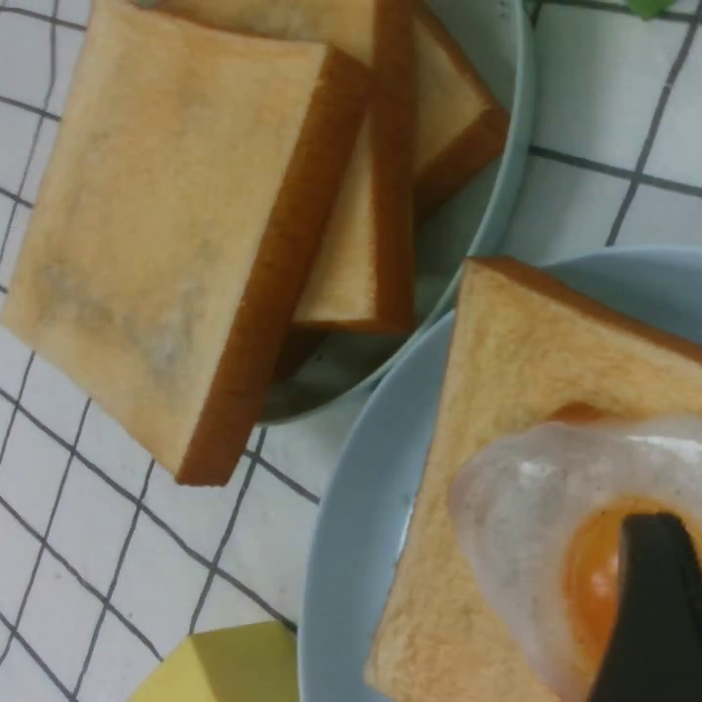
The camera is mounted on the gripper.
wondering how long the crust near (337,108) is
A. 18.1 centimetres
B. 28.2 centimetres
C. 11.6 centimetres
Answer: C
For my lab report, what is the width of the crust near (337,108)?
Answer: 1.4 centimetres
